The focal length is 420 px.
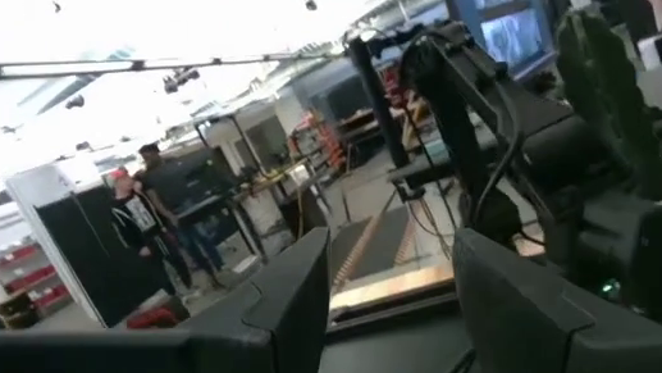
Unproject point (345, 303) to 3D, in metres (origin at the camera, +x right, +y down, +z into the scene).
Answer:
(0.030, 0.239, 0.859)

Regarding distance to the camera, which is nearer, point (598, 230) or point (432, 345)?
point (598, 230)

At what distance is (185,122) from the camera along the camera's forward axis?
511.7 centimetres

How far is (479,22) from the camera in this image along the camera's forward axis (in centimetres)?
93.7

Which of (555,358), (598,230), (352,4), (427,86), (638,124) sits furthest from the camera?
(352,4)

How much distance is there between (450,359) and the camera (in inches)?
22.20

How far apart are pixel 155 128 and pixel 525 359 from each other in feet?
17.942

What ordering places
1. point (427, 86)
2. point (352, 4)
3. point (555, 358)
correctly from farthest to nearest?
point (352, 4) → point (427, 86) → point (555, 358)

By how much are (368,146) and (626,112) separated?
499.2 centimetres

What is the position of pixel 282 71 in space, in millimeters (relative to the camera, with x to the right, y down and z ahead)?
(-600, -1442, 5181)

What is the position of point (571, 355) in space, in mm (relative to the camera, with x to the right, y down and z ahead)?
(34, 24, 56)

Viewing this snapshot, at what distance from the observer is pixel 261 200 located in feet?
15.563

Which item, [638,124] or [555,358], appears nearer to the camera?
[555,358]

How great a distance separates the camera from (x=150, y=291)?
15.907ft

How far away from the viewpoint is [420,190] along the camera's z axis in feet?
4.010

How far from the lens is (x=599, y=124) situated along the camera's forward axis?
1.439ft

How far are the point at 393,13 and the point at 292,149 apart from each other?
2.038 meters

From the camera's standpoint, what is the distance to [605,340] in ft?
0.171

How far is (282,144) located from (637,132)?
4.937 meters

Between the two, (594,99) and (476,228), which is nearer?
(594,99)

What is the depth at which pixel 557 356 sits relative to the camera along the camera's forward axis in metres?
0.060

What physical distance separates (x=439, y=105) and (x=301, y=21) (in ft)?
15.403

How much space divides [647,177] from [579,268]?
0.195 metres
